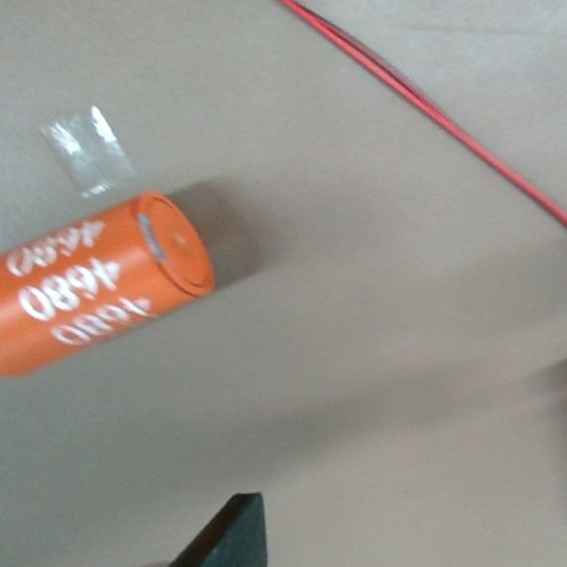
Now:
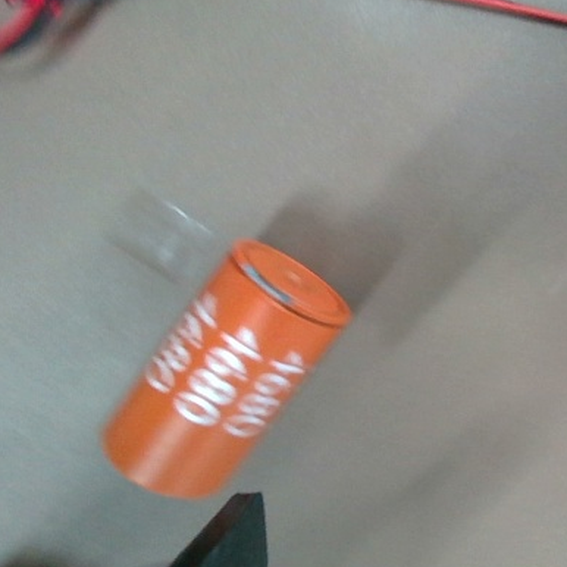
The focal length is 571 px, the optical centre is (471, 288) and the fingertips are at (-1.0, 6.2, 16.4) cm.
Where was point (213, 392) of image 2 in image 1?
[58, 298]
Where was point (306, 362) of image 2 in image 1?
[151, 309]
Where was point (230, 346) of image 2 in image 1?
[93, 269]
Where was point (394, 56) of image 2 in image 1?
[347, 117]
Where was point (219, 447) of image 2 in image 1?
[39, 343]
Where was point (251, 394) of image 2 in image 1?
[90, 314]
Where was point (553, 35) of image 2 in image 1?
[474, 164]
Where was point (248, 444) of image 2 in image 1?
[66, 351]
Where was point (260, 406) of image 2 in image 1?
[93, 325]
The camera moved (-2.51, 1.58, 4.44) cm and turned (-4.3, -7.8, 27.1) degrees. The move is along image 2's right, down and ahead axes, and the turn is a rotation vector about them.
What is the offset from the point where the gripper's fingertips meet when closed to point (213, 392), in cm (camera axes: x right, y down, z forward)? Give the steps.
Match in image 1: (58, 298)
Lens distortion: small, but the point shifts too little to triangulate reliably
Depth ≈ 17.9 cm
Right of the camera = (x - centre x) · depth / focal length = (213 - 471) · 17.9 / 571 = -8.1 cm
Down from the camera = (y - centre y) · depth / focal length = (392 - 288) · 17.9 / 571 = 3.3 cm
Offset = (right, down, depth) - fingertips = (-8.1, 3.3, 17.9) - (-1.0, 6.2, 16.4) = (-7.1, -2.9, 1.5) cm
Between the fingers? no
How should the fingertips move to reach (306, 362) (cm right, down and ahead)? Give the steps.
Match in image 1: (151, 309)
Lens distortion: small, but the point shifts too little to triangulate reliably
Depth ≈ 18.9 cm
Right of the camera = (x - centre x) · depth / focal length = (306 - 471) · 18.9 / 571 = -5.5 cm
Down from the camera = (y - centre y) · depth / focal length = (362 - 288) · 18.9 / 571 = 2.4 cm
Offset = (right, down, depth) - fingertips = (-5.5, 2.4, 18.9) - (-1.0, 6.2, 16.4) = (-4.5, -3.8, 2.5) cm
Between the fingers? no
